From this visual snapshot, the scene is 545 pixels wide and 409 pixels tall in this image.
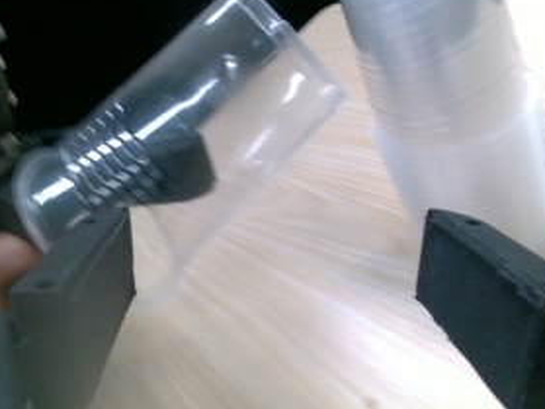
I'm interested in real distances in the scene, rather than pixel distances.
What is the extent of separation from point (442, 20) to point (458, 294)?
0.351 ft

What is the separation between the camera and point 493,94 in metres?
0.17

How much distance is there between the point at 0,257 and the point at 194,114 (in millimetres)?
99

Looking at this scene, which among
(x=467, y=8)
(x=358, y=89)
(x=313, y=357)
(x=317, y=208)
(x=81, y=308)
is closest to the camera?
(x=81, y=308)

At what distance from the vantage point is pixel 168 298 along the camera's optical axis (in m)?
0.35

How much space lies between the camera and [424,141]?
183mm

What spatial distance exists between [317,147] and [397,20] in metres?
0.24

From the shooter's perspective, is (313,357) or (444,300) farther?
(313,357)

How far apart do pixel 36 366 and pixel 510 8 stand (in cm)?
47.4

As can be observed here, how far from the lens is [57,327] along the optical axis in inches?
2.52

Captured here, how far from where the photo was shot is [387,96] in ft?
0.60

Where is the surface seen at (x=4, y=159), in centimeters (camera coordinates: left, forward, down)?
(12.5, 18.8, -2.1)

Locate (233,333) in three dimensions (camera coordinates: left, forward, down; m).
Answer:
(0.027, 0.287, 0.088)

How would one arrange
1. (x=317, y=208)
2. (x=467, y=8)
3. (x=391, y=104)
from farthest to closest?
(x=317, y=208)
(x=391, y=104)
(x=467, y=8)

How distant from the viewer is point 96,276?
76mm

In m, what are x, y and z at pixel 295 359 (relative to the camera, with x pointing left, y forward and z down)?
(-0.013, 0.252, 0.091)

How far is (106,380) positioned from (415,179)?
10.51 inches

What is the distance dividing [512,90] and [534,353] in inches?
5.22

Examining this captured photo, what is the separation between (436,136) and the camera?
7.02 inches

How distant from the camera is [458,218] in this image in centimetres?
9.7

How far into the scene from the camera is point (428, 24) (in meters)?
0.15

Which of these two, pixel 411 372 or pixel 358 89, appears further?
pixel 358 89

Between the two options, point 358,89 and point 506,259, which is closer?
point 506,259
